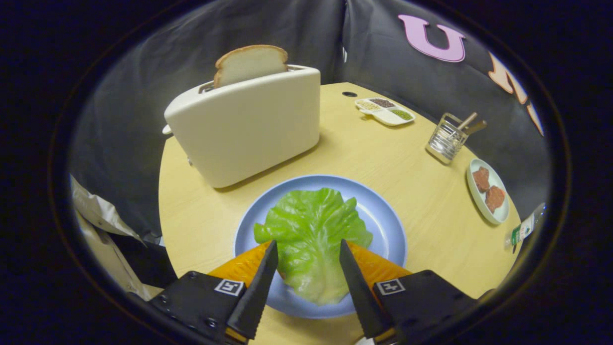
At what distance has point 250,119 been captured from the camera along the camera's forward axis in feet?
0.596

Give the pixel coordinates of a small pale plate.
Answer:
(497, 216)

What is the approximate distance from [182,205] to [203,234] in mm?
87

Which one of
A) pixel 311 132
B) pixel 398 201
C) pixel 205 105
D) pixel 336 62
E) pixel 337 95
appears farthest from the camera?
pixel 336 62

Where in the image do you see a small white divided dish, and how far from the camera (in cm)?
[384,111], 39.1 cm

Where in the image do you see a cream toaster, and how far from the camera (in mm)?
(250, 130), 193 mm

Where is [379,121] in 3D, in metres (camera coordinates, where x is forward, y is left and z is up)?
(0.381, -0.190, 0.157)

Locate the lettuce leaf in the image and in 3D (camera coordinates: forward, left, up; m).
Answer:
(310, 235), at (0.153, -0.003, -0.072)

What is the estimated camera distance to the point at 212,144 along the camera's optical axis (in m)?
0.175

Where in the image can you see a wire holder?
[445, 140]

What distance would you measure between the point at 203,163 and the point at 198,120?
72mm

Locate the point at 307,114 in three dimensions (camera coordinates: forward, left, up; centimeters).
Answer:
(22.8, -0.1, 9.8)

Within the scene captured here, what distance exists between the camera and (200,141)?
162 mm

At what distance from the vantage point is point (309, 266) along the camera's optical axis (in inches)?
5.17

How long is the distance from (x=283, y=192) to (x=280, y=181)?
0.189 feet

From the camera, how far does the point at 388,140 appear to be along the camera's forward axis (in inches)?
13.00

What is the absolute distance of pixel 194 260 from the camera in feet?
0.536

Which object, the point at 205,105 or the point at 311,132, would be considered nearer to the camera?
the point at 205,105

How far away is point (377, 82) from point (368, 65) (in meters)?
0.109

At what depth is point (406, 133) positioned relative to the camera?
0.349m

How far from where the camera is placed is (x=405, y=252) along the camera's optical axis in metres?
0.139

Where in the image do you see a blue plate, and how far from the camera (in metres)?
(389, 230), 0.171 metres

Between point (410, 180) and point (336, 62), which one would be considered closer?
point (410, 180)
